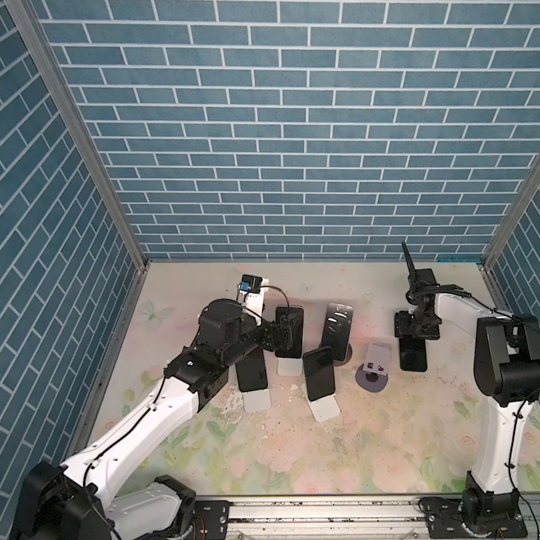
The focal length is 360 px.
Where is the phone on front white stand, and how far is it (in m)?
(320, 382), 0.901 m
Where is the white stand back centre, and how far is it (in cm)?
(291, 366), 98.0 cm
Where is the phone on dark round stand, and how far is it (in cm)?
(338, 328), 95.3 cm
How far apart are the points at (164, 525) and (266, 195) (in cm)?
83.6
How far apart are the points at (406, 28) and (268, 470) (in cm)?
99.9
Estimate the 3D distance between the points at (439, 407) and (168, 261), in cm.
98.2
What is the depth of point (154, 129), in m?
0.929
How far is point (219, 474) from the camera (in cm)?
81.3
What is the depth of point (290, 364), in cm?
98.7
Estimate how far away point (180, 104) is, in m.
0.884
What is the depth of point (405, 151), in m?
0.978
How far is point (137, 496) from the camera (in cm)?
57.0
